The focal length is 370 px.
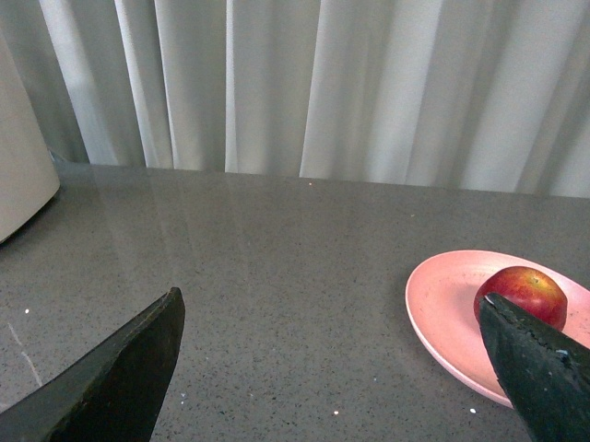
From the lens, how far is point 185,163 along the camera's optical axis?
769 mm

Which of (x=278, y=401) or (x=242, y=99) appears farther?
(x=242, y=99)

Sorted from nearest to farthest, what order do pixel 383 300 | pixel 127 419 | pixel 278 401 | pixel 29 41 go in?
pixel 127 419 < pixel 278 401 < pixel 383 300 < pixel 29 41

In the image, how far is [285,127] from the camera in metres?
0.712

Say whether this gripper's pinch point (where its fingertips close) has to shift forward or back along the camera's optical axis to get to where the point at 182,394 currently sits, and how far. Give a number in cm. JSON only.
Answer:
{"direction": "forward", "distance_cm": 23.5}

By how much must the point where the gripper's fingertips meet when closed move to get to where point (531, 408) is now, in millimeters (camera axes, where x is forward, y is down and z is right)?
(-21, 19, 44)

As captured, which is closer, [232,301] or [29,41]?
[232,301]

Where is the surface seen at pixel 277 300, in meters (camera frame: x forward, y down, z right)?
(0.445, 0.090, -0.021)

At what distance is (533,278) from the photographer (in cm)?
36.5

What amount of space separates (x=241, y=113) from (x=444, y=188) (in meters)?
0.425

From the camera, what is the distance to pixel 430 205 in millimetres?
660

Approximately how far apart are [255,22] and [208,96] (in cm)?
17.1

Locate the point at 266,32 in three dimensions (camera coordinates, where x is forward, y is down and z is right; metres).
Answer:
(0.602, -0.319, -0.046)

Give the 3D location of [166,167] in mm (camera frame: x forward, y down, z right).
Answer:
(802, -130, -280)

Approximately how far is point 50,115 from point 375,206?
0.694m

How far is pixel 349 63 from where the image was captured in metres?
0.619

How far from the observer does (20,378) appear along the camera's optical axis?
354 millimetres

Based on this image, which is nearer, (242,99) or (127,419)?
(127,419)

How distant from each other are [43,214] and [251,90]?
41.9cm

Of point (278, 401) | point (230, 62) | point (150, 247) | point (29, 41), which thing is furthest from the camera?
point (29, 41)

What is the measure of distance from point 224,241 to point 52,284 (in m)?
0.231

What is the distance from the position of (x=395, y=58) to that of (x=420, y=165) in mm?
203

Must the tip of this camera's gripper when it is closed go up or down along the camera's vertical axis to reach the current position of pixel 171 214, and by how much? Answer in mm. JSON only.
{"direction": "up", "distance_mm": 43}

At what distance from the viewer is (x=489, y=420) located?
1.036ft

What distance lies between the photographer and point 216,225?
0.601 metres

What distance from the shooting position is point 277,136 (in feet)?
2.373

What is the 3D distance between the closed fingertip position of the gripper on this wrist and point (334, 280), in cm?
38.2
